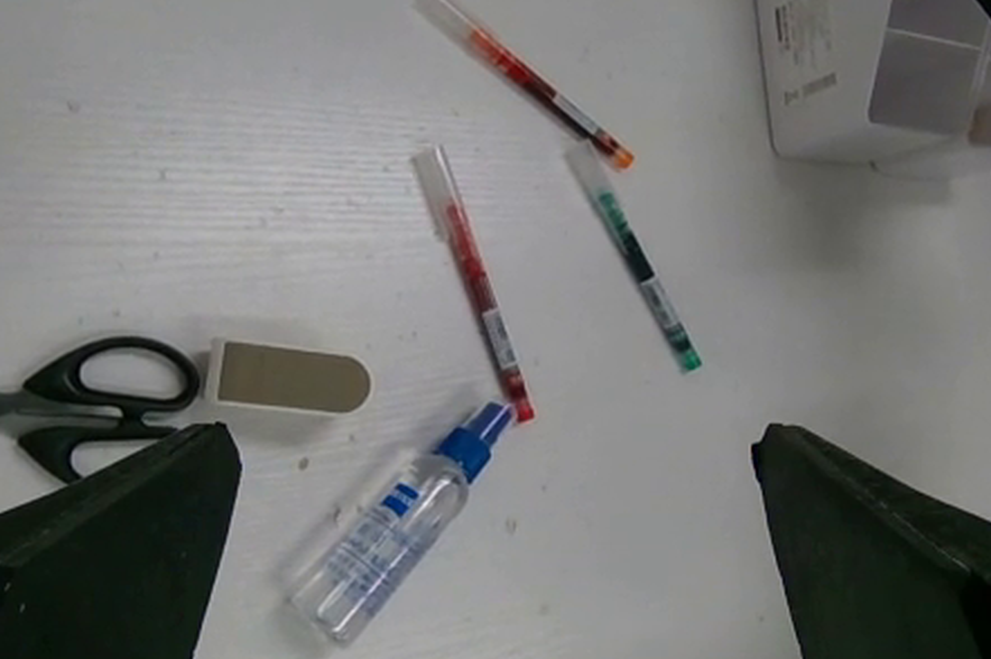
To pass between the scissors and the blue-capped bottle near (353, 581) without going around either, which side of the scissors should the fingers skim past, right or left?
right

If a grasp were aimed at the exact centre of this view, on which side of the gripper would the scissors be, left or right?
left

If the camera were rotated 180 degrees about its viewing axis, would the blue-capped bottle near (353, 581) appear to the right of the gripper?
yes

